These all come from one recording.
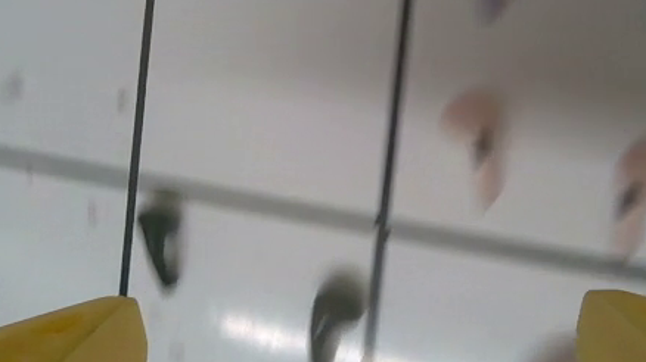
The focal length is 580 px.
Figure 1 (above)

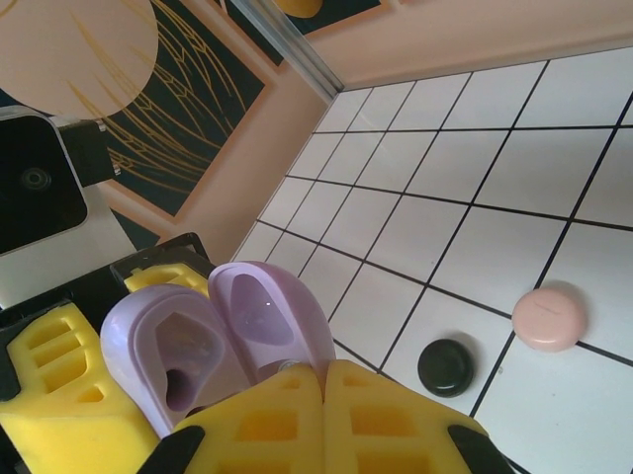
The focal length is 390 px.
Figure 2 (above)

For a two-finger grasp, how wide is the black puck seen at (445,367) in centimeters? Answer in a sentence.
My estimate is 4.8 centimetres.
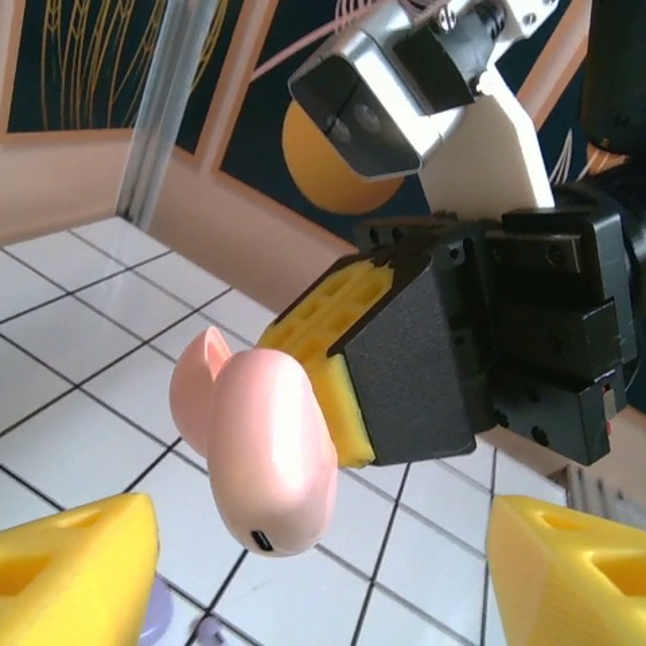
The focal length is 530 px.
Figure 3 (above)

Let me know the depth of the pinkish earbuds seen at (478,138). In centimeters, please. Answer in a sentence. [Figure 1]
I'd estimate 18.1 centimetres.
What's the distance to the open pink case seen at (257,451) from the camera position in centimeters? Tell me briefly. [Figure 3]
Maybe 10.4 centimetres.
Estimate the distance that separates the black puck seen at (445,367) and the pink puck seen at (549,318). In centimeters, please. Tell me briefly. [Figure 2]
Approximately 9.1 centimetres.
